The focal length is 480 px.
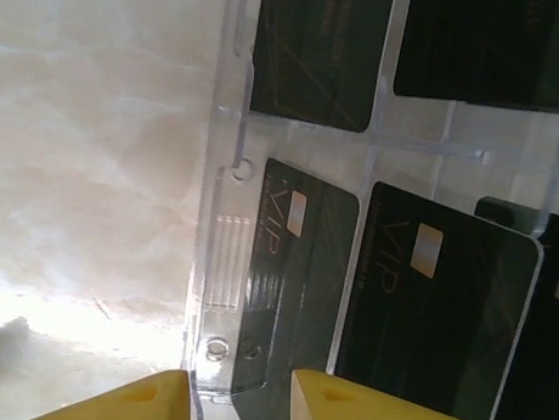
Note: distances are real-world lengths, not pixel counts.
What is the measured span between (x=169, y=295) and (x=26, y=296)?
1.82 inches

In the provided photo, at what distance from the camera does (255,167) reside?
15.1 cm

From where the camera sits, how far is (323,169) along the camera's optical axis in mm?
155

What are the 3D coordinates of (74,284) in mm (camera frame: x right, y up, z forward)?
(-66, -24, 149)

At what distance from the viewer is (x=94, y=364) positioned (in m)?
0.157

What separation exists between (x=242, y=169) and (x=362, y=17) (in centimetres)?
6.3

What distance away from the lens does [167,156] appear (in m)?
0.145

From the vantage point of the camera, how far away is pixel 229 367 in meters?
0.167

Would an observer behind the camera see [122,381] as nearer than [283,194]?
No

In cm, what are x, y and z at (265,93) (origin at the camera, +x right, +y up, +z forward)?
(-0.4, 3.3, 13.4)

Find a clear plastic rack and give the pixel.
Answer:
[220,239]

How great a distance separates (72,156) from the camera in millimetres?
140

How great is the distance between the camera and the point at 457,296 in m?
0.103

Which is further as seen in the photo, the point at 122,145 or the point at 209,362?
the point at 209,362

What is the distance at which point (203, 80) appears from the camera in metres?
0.142

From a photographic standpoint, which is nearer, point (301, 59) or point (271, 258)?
point (301, 59)

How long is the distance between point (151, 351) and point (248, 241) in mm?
51

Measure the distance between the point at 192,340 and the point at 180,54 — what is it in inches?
3.67
